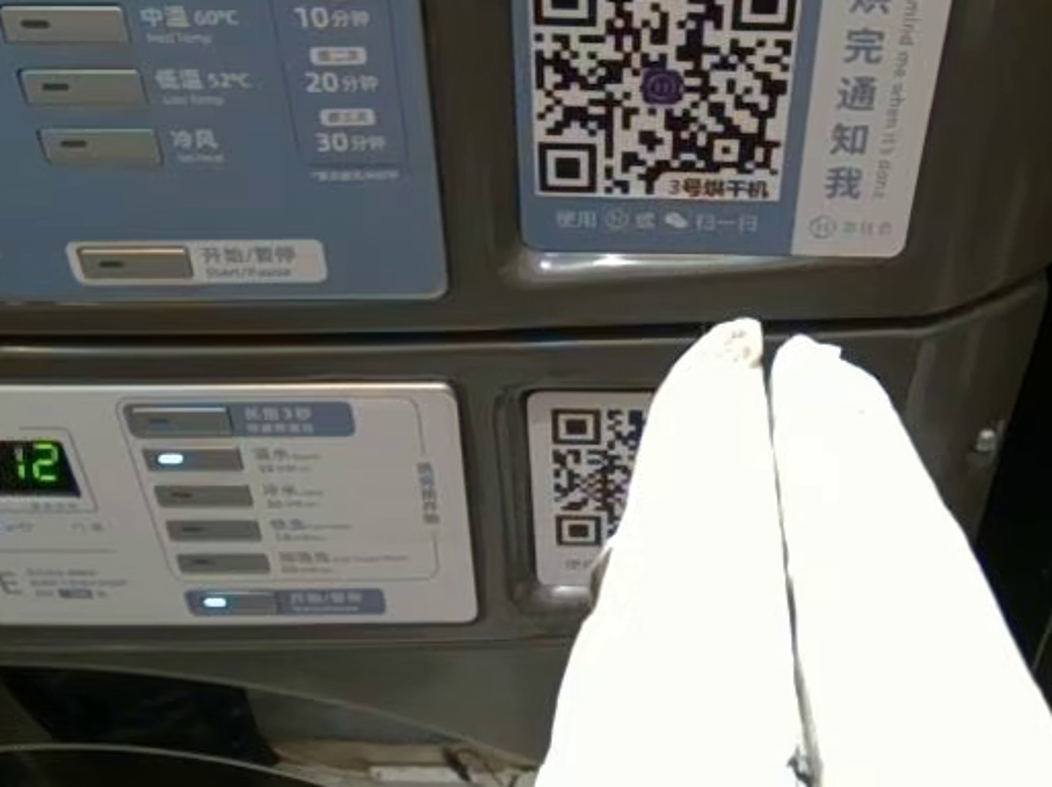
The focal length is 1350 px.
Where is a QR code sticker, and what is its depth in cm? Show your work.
Pixel: (665, 39)
Opposite edges: (532, 81), (796, 81)
Apparent size = 796 − 532 = 264 px
True size ≈ 6.2 cm
Distance = focal length × true size / apparent size = 1350 × 6.2 / 264 = 31.7 cm
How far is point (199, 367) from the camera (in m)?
0.362
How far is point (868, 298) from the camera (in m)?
0.362
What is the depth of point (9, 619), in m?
0.433
